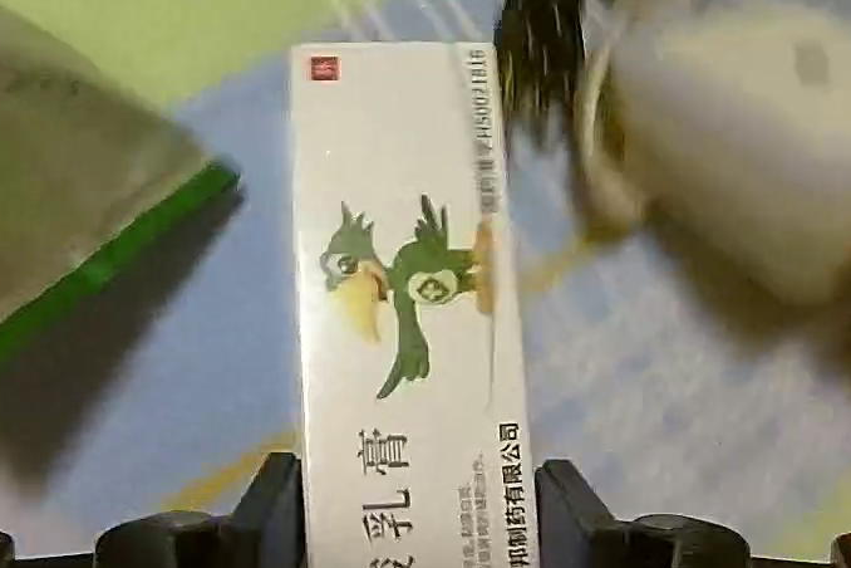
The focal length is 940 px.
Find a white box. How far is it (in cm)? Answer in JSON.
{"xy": [418, 473], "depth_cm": 12.6}
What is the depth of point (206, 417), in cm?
16.9
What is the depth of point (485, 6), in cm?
19.7
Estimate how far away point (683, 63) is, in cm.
16.0
